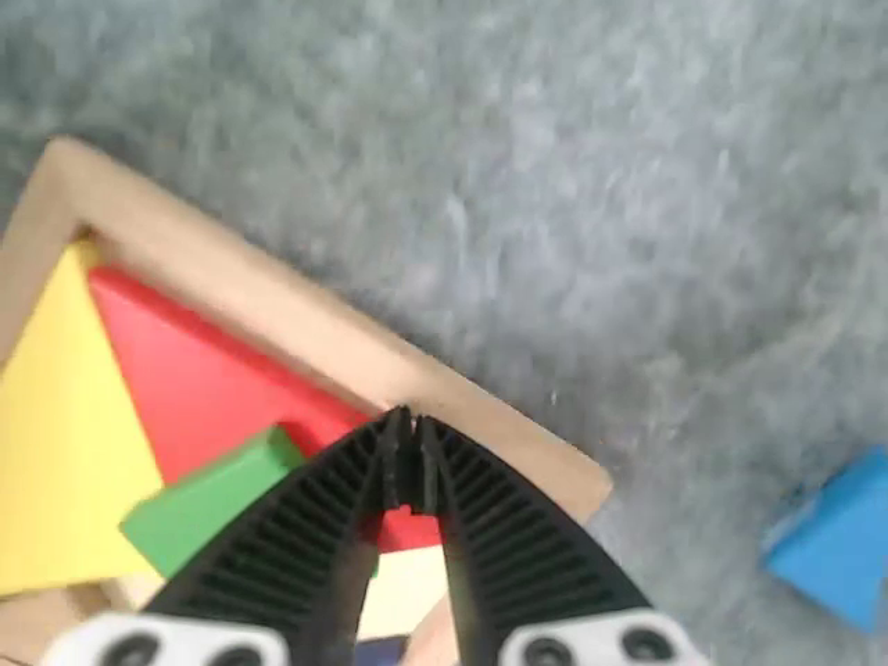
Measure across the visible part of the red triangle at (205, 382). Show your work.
Physical span ≈ 3.0 cm
Endpoints: (158, 462), (233, 337)
Span in the image = sqrt((233 - 158)^2 + (462 - 337)^2) = 146 px
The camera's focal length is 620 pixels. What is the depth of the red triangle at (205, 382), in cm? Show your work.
Depth = focal length * physical span / span in the image = 620 * 3.0 / 146 = 12.7 cm
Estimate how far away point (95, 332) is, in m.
0.114
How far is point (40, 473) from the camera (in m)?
0.123
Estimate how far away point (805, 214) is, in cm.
11.5
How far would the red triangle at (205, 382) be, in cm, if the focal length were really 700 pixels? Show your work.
Depth = focal length * physical span / span in the image = 700 * 3.0 / 146 = 14.4 cm
